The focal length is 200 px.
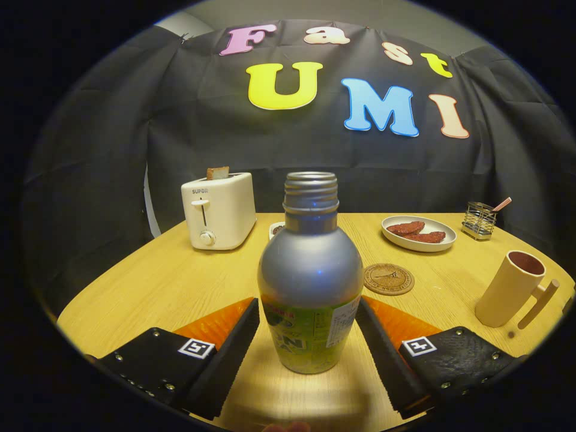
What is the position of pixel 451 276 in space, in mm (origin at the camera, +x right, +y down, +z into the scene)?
(258, 109, 218)

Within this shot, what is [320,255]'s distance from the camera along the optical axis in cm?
8.8

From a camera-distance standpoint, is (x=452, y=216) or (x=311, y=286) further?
(x=452, y=216)

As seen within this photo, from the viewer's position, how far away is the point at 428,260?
276mm

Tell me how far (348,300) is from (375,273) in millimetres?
196

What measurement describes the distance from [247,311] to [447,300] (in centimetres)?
24.8

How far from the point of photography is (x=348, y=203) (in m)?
0.68

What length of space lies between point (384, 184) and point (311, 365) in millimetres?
708

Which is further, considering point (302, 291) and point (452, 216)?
point (452, 216)

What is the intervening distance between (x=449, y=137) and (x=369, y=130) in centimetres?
42.0

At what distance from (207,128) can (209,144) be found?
0.261ft

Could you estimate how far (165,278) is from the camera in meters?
0.26

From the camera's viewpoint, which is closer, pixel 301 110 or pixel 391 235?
pixel 391 235

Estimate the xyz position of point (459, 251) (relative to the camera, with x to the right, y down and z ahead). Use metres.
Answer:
(0.358, 0.081, 0.289)

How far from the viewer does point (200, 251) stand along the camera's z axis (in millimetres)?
350

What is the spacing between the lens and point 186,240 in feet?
1.33

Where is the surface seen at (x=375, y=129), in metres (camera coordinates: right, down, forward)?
(0.318, -0.376, 0.617)

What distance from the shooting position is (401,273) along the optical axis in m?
0.24

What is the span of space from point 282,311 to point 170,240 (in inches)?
16.78

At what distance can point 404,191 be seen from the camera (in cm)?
66.7

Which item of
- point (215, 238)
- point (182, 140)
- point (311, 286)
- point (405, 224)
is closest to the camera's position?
point (311, 286)

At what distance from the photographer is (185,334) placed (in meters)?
0.08

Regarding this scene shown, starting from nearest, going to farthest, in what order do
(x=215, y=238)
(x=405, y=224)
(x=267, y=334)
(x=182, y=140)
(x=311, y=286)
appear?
(x=311, y=286) → (x=267, y=334) → (x=215, y=238) → (x=405, y=224) → (x=182, y=140)
